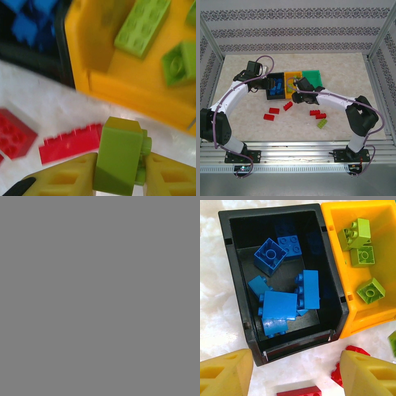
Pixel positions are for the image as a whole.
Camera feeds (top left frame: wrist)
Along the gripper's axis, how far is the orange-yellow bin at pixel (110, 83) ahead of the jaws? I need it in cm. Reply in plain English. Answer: The approach-axis offset between the TCP and the orange-yellow bin at pixel (110, 83) is 5.8 cm.
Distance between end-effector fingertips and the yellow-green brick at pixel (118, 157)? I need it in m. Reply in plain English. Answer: Measured at the fingertips, my distance to the yellow-green brick at pixel (118, 157) is 0.021 m.
